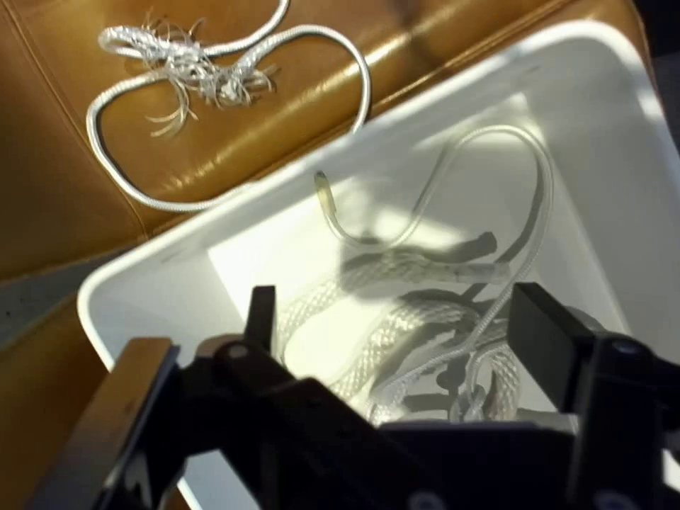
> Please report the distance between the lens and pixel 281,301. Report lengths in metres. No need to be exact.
The camera is 0.43 m from pixel 281,301.
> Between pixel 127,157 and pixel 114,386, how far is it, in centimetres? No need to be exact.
36 cm
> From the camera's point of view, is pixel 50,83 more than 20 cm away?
yes
